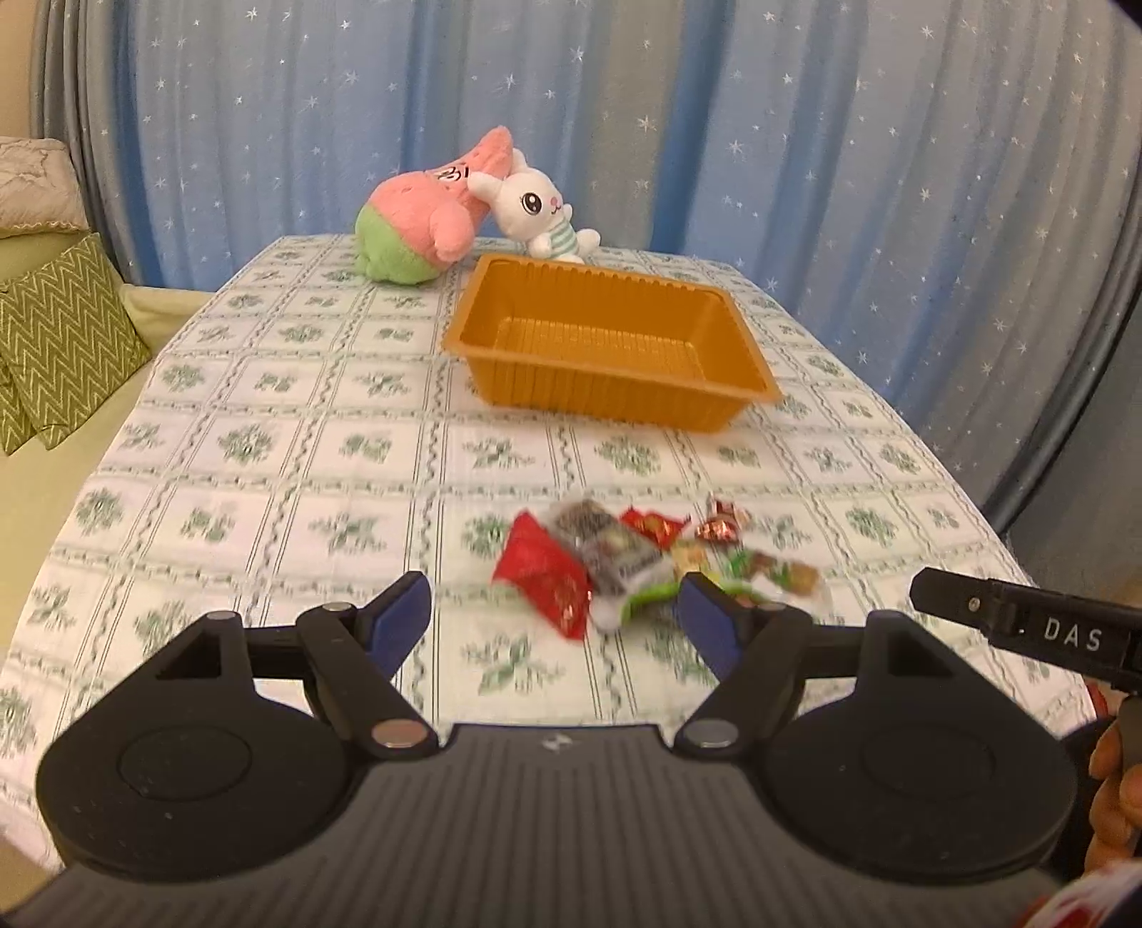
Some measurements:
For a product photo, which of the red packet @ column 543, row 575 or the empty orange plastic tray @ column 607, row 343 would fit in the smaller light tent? the red packet
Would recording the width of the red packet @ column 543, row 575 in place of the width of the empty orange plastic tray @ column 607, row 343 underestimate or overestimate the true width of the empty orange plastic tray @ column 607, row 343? underestimate
